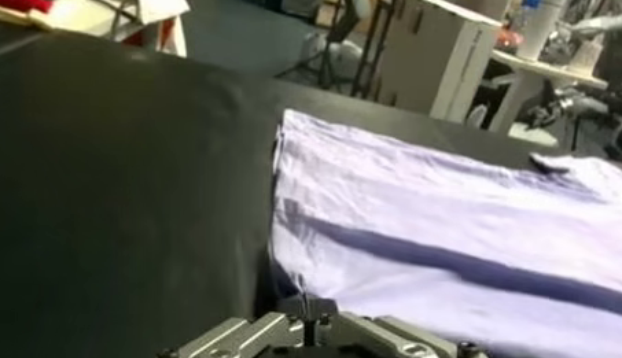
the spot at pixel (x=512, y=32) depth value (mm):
1517
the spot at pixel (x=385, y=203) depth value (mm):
378
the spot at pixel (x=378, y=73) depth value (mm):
1967
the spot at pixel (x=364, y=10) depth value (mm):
3563
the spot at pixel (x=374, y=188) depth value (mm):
395
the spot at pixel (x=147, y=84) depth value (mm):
482
